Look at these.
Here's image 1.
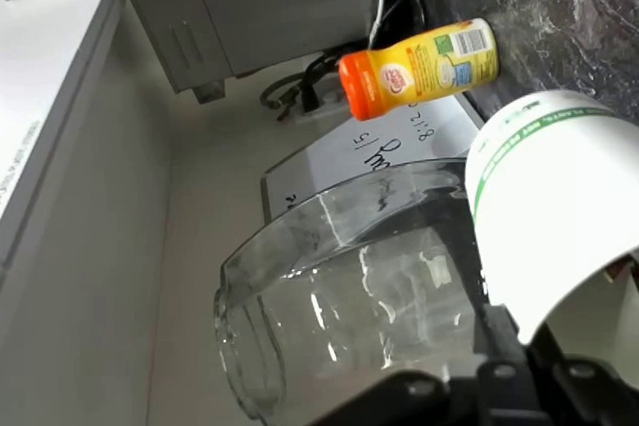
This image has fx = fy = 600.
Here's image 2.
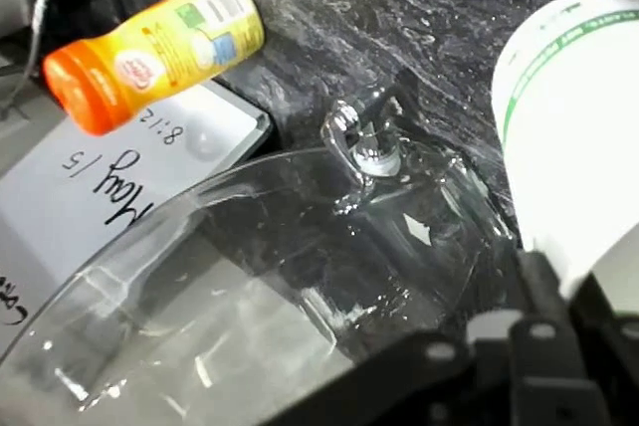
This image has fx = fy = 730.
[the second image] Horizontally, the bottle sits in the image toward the left.
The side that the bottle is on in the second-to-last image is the right.
